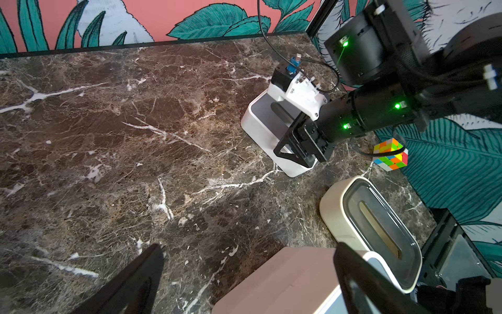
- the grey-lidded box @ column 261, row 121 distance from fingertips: 28.5 cm
